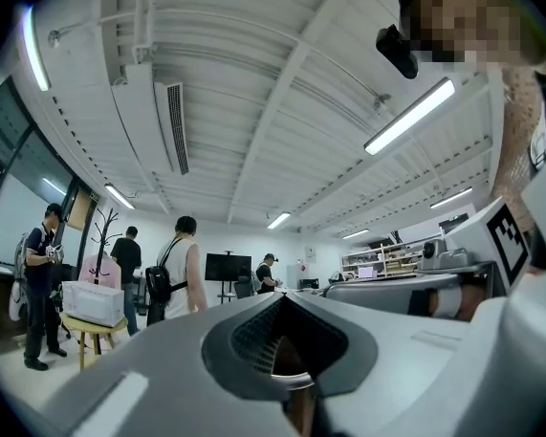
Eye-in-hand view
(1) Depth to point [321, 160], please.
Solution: Somewhere near 236.2 cm.
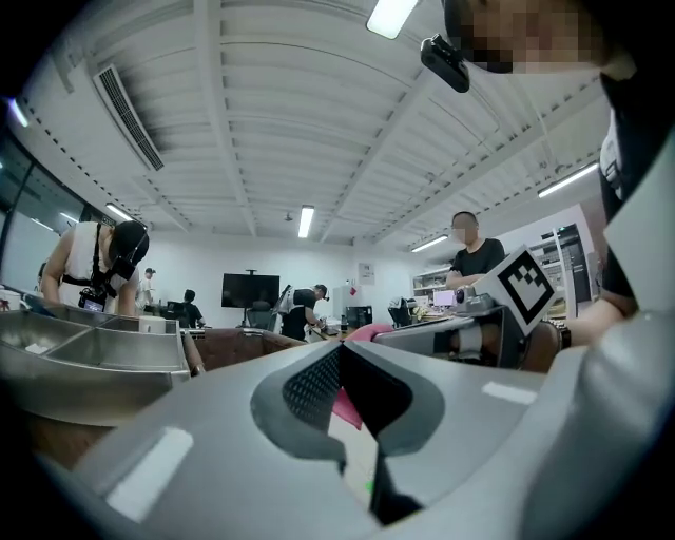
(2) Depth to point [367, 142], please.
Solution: Somewhere near 183.1 cm.
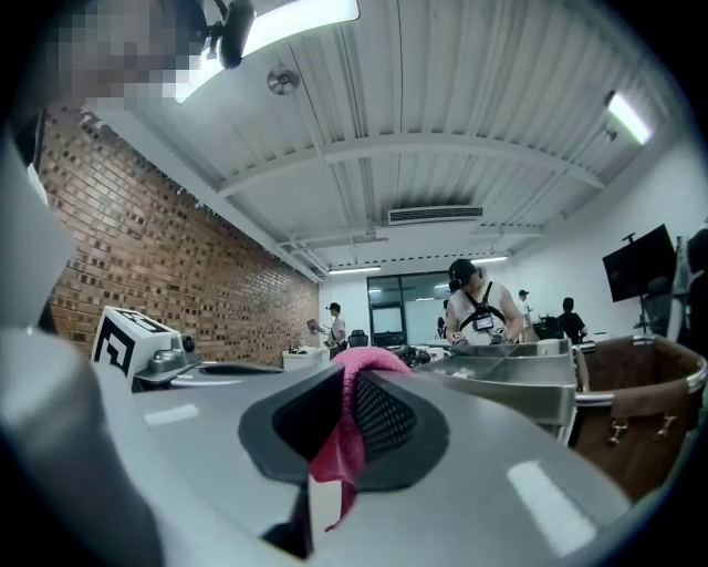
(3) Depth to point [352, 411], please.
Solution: Somewhere near 9.0 cm.
